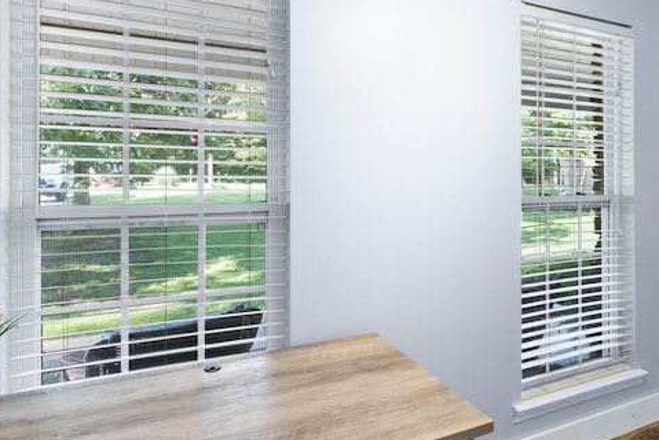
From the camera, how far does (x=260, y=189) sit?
1.66 metres

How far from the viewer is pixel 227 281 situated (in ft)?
5.38

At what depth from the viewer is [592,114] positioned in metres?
2.25

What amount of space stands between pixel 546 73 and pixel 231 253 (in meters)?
1.73

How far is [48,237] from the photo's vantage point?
4.72ft

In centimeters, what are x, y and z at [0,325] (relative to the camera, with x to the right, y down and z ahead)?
(-95, 30, 132)

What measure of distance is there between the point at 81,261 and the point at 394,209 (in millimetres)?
1125

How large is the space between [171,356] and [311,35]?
1.28m

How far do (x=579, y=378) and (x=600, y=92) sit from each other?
1527 mm

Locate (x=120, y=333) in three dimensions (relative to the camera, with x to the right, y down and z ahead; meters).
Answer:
(-0.70, 0.38, 1.52)

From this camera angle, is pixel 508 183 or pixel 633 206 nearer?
pixel 508 183

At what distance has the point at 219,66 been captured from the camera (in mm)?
1522

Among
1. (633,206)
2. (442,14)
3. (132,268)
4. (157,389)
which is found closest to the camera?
(157,389)

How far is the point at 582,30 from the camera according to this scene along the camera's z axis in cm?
216

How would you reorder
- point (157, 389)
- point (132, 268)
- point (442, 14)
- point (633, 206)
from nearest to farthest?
1. point (157, 389)
2. point (132, 268)
3. point (442, 14)
4. point (633, 206)

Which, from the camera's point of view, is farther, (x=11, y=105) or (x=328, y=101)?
(x=328, y=101)

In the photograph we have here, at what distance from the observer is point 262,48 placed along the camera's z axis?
163cm

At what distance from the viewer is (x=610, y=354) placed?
2379mm

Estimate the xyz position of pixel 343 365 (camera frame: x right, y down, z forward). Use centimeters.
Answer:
(5, 46, 142)

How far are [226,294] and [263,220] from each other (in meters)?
0.30

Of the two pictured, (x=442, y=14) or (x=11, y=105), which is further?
(x=442, y=14)

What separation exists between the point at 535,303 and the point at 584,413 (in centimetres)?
65

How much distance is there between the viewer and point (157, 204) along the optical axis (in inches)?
59.3
